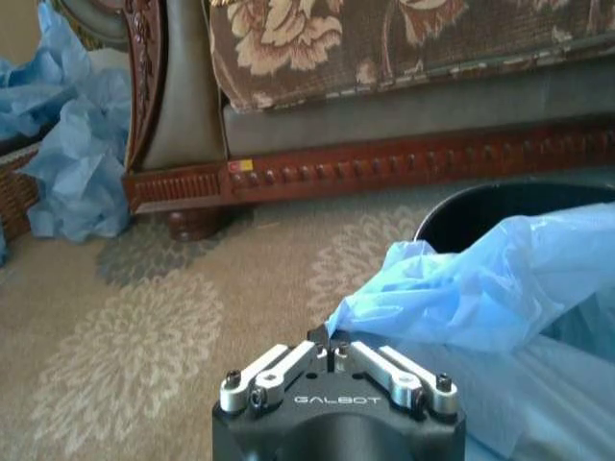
### If you measured from the camera, would point x=593, y=159 or point x=6, y=201 be closer?
Point x=593, y=159

### If you measured from the camera, would point x=348, y=132 or point x=36, y=116 be closer?
Point x=348, y=132

### If you measured from the camera, would point x=11, y=120 or point x=183, y=364 be closer?
Point x=183, y=364

### Point x=422, y=173 — depth?
68.7 cm

### Straight-line distance, point x=348, y=132 to point x=11, y=120?
101.7 cm

